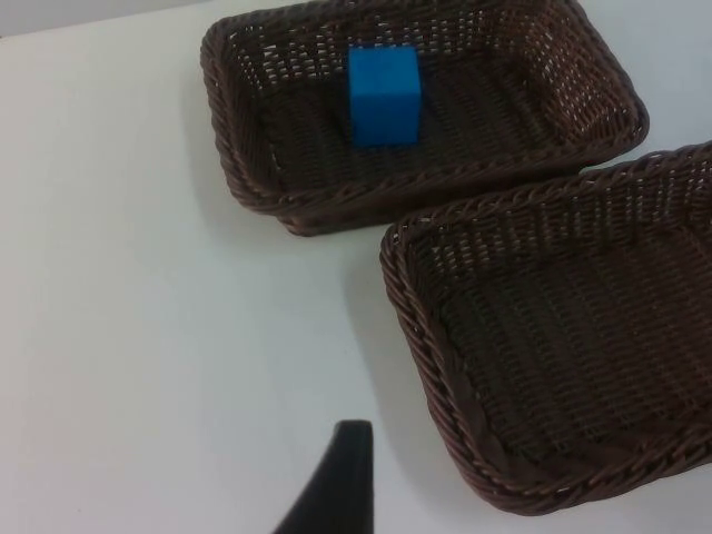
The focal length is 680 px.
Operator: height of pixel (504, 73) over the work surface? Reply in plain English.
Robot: It's 1.6 cm up.
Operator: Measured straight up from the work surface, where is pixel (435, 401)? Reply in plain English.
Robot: It's 6.0 cm up.
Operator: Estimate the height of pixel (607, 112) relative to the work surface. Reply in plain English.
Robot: Its height is 5.3 cm.
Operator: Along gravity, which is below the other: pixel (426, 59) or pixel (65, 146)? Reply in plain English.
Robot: It's pixel (65, 146).
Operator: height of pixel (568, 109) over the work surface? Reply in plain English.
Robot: Its height is 2.8 cm.
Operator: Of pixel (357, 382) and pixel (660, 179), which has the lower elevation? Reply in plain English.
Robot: Pixel (357, 382) is lower.
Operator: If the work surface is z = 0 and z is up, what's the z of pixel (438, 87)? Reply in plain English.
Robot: Its height is 1.6 cm.
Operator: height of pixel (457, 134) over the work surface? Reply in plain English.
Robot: Its height is 1.6 cm.
